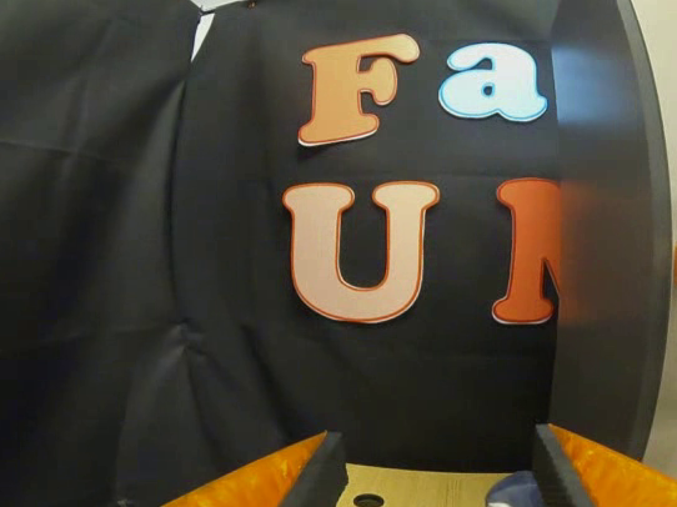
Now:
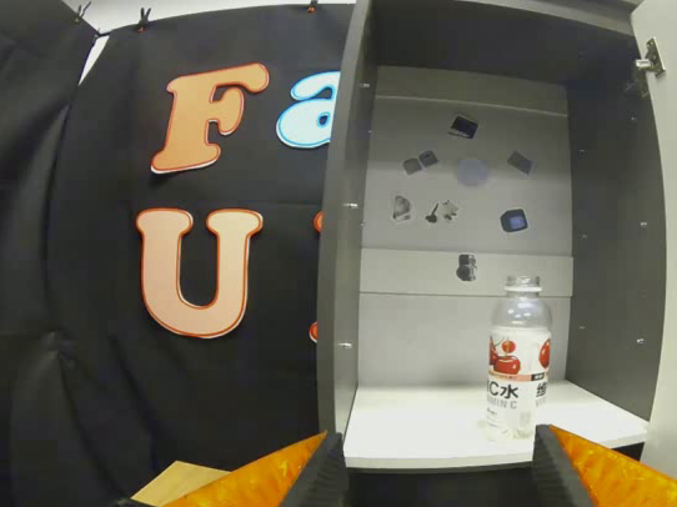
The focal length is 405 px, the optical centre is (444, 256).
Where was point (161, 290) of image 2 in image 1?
[316, 272]
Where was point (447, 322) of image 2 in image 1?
hidden
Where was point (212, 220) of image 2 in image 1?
[380, 194]
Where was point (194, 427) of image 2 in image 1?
[349, 424]
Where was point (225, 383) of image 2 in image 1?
[393, 371]
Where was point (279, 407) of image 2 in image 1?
[454, 395]
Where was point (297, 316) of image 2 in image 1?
[480, 294]
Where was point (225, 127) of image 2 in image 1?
[380, 98]
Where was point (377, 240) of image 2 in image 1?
hidden
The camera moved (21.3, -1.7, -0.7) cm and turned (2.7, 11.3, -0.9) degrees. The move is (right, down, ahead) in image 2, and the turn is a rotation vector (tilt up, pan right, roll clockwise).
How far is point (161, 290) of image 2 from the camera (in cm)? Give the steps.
In image 1: (316, 272)
Lens distortion: too large to triangulate
Depth by eye ≈ 72.6 cm
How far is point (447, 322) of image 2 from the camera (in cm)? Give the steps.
In image 1: hidden, so can't triangulate
Depth by eye ≈ 65.9 cm
